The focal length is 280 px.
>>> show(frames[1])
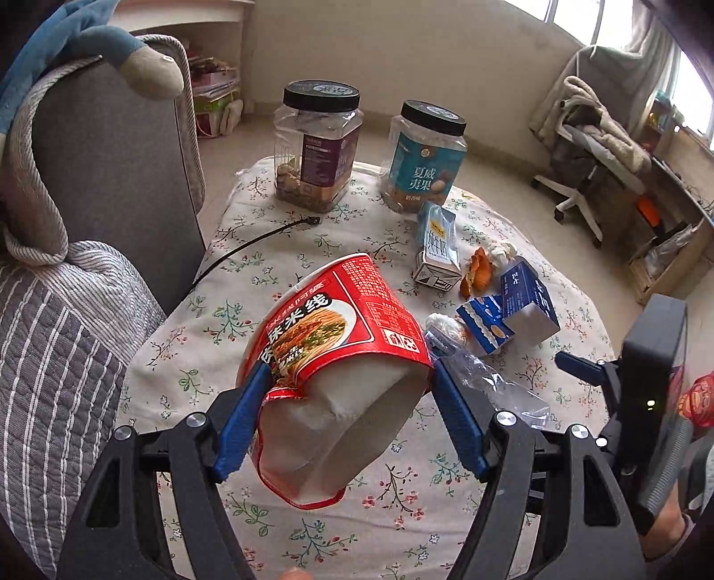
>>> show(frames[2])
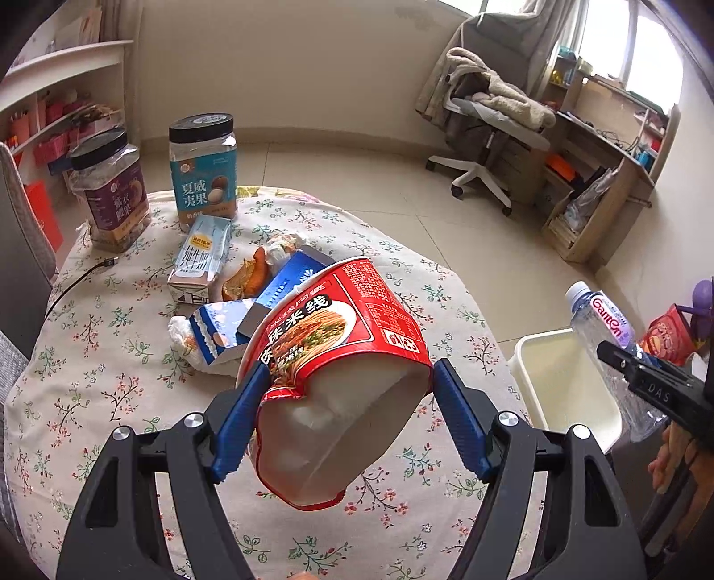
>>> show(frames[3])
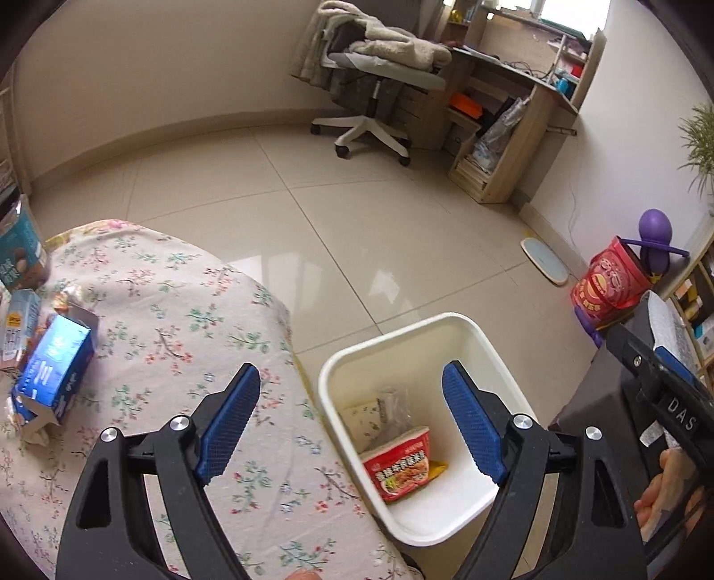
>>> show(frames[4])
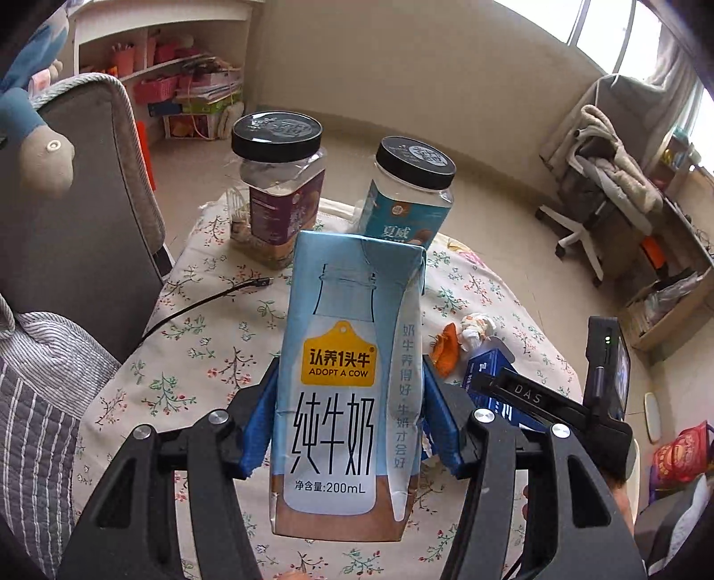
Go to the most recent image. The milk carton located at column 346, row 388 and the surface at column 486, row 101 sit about 156.9 cm from each other.
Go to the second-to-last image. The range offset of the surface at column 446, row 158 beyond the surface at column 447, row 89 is 32.5 cm.
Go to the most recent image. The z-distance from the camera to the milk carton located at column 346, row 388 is 8.8 cm.
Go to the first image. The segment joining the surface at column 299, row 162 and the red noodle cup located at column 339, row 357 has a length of 29.2 cm.
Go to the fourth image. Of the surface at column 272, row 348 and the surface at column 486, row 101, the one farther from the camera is the surface at column 486, row 101.
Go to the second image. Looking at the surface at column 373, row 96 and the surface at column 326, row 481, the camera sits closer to the surface at column 326, row 481.
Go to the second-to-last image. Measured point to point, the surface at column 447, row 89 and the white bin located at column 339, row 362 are 166.1 cm apart.
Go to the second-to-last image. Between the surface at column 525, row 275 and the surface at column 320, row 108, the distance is 142.6 cm.
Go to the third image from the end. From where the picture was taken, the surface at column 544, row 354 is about 37.0 cm away.
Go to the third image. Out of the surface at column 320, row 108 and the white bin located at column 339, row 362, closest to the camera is the white bin located at column 339, row 362.
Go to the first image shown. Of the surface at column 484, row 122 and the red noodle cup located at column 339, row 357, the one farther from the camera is the surface at column 484, row 122.
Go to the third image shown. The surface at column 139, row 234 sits 32.7 cm from the camera.
